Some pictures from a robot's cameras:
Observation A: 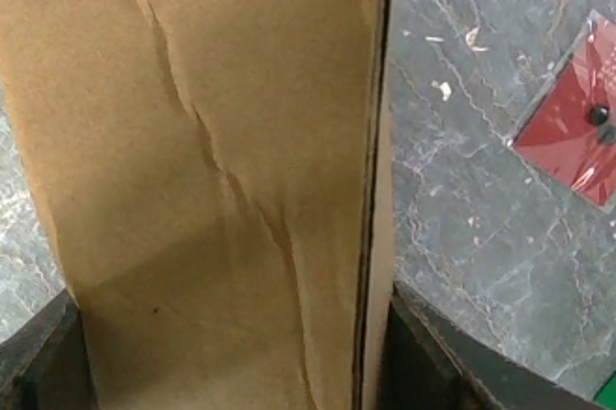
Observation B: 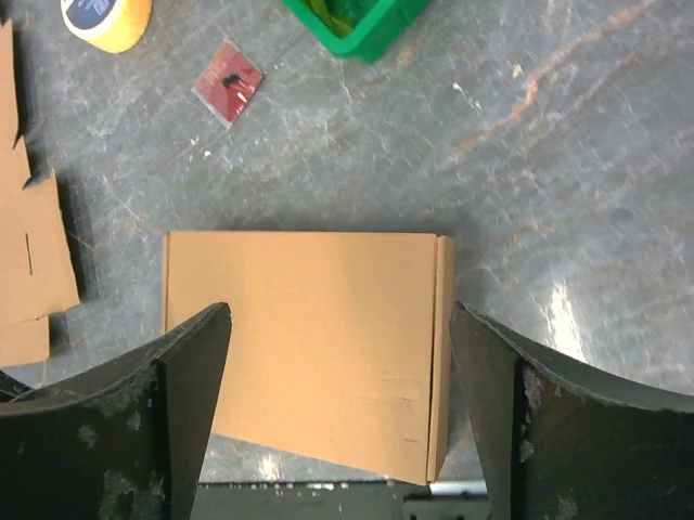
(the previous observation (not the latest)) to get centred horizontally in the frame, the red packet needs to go left.
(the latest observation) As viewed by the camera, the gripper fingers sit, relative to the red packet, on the right.
